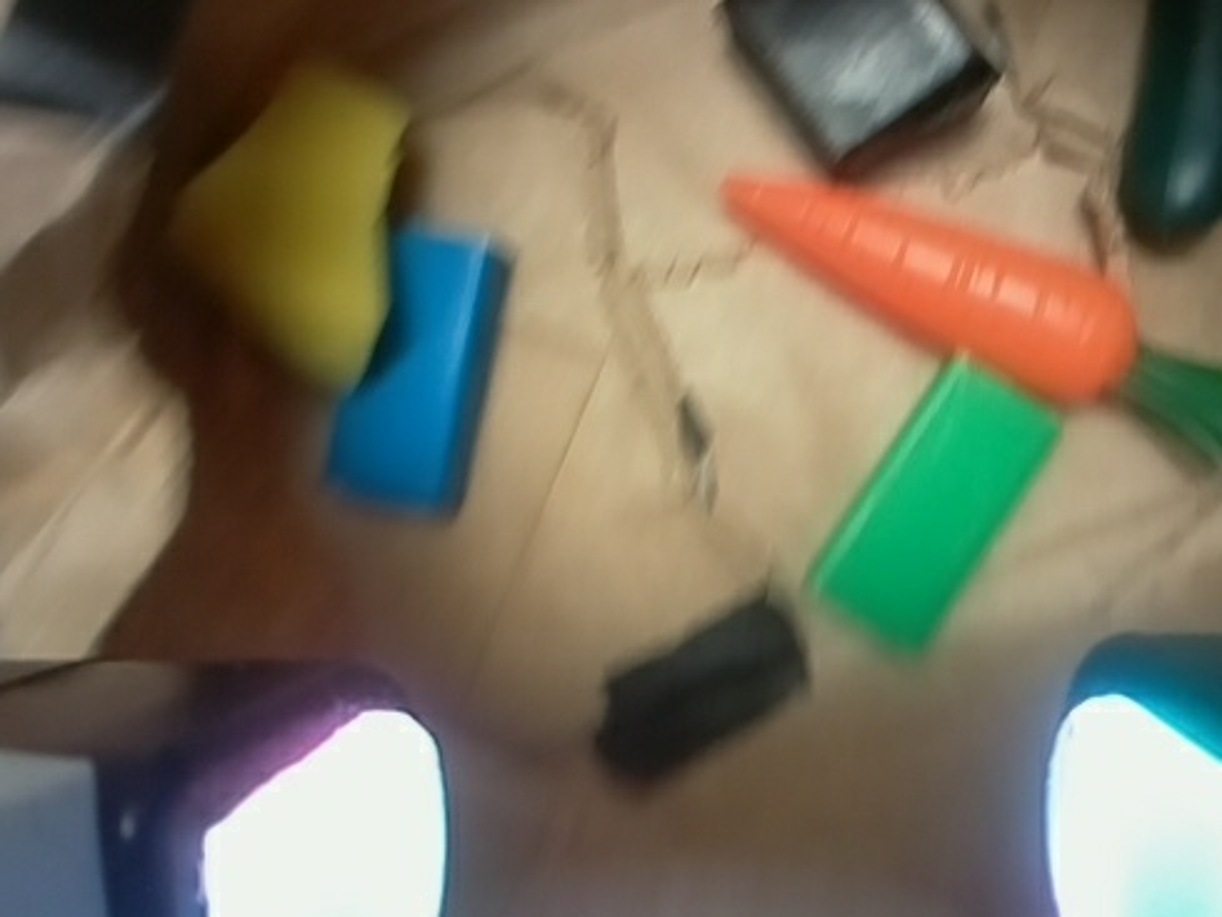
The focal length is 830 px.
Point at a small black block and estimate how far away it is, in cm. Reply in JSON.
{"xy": [700, 685], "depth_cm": 19.9}
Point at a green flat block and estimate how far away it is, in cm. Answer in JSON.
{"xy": [938, 505], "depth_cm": 18.8}
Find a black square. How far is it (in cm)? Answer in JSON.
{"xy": [858, 31], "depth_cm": 18.1}
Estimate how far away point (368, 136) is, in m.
0.190
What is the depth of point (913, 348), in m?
0.198
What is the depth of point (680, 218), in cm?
20.4
